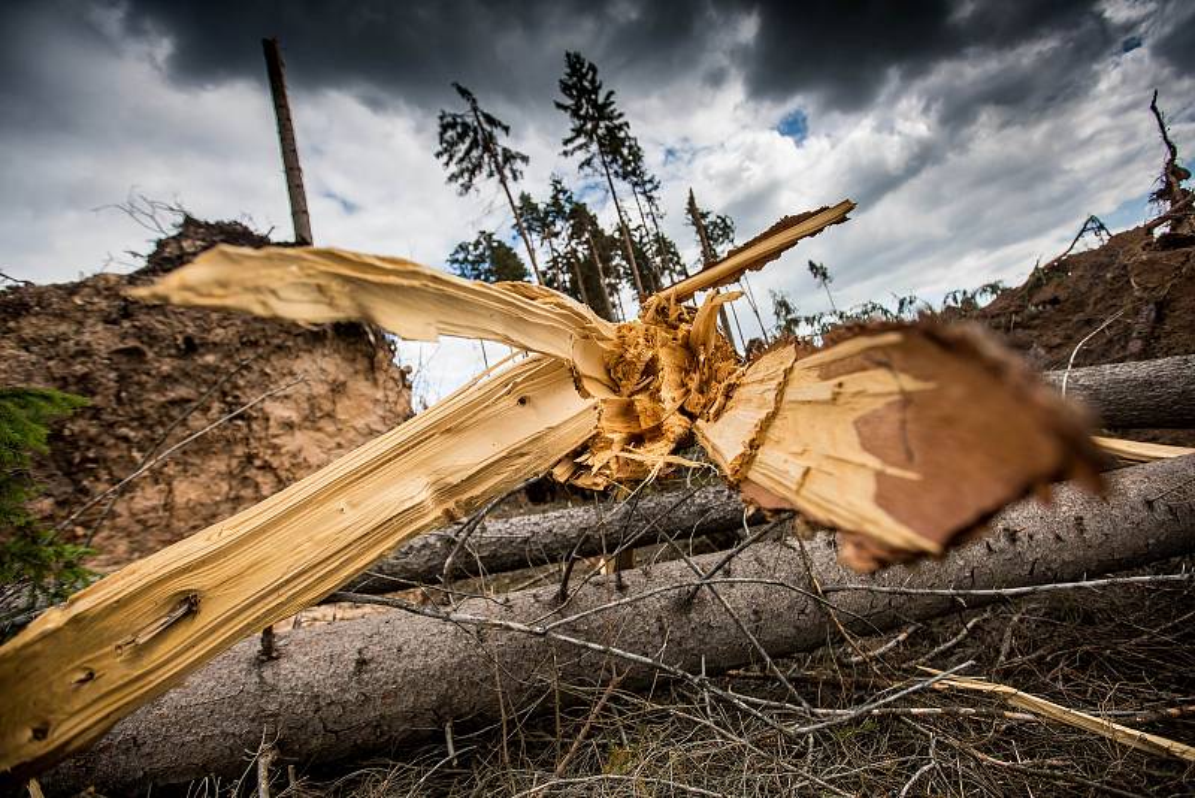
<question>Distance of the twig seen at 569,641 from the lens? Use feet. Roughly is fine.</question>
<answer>Maybe 4 feet.</answer>
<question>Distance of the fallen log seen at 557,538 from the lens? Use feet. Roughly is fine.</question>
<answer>Maybe 8 feet.</answer>
